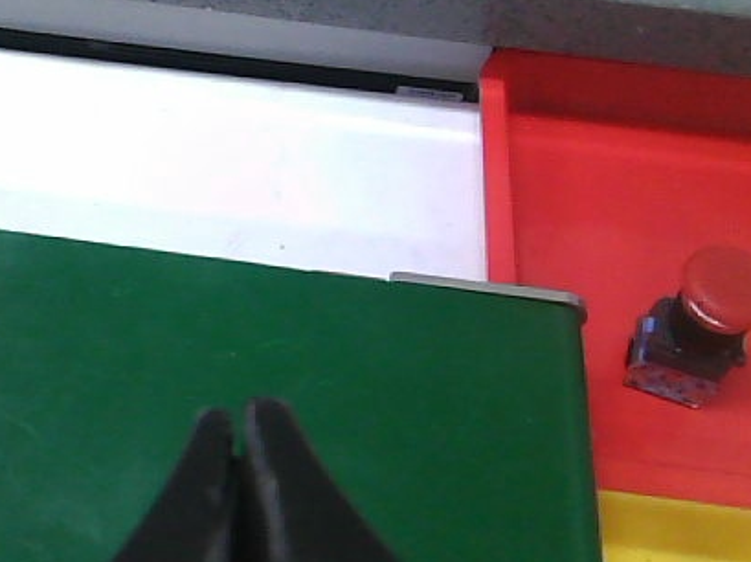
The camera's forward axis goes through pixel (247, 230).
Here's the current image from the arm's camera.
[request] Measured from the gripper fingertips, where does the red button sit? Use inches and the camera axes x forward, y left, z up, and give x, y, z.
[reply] [9.4, -7.5, 0.3]
